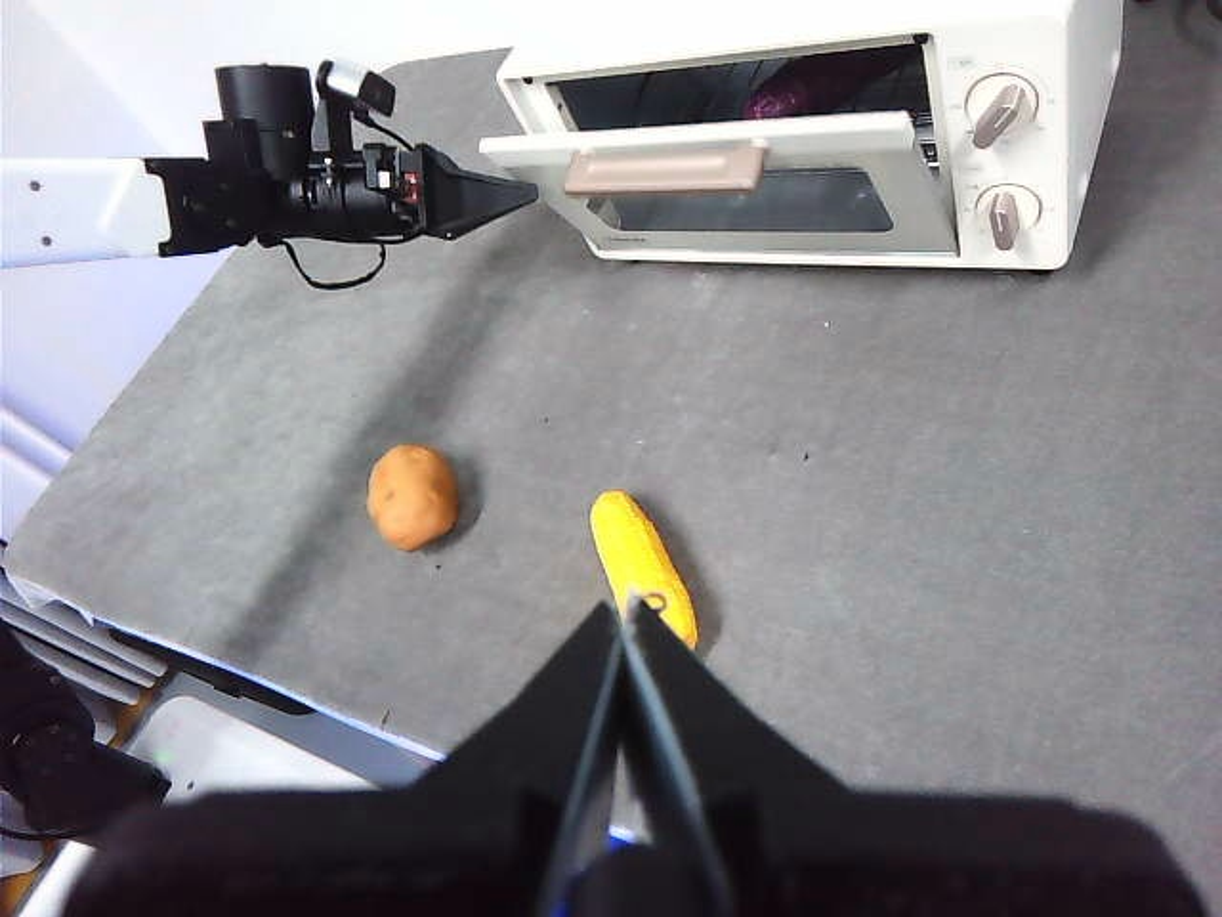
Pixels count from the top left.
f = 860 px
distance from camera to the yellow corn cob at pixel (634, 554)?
53.2 cm
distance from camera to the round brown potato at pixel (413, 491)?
61.6 cm
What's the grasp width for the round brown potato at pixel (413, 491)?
6.4 cm
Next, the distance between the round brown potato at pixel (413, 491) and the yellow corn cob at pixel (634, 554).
18.2 cm
